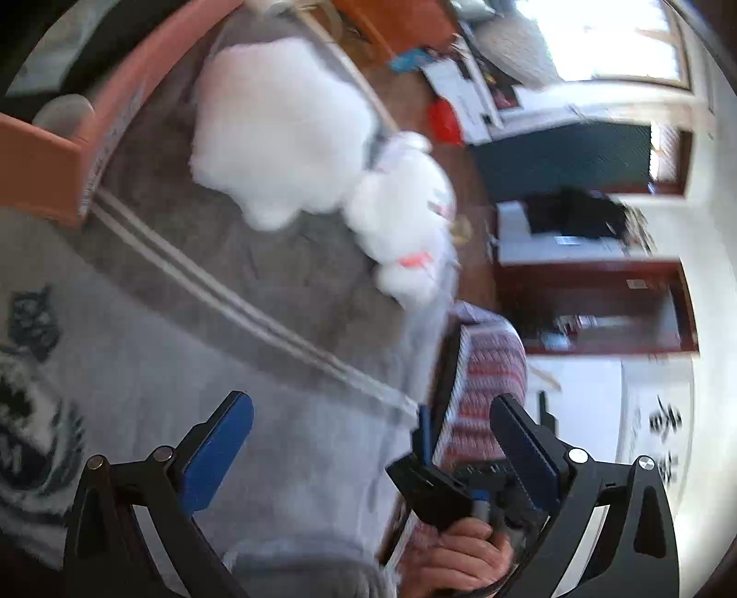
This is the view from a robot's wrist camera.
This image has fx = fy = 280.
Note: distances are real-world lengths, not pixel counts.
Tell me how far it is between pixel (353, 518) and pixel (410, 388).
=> Best guess: 22.2 cm.
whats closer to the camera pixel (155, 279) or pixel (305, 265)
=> Pixel (155, 279) is the nearer one.
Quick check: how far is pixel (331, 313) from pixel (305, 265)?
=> Best guess: 6.1 cm.
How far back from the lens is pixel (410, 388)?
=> It's about 43.3 cm away.
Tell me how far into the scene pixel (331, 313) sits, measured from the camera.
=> Roughly 30.4 cm.
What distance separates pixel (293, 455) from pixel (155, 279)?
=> Just about 21.1 cm.
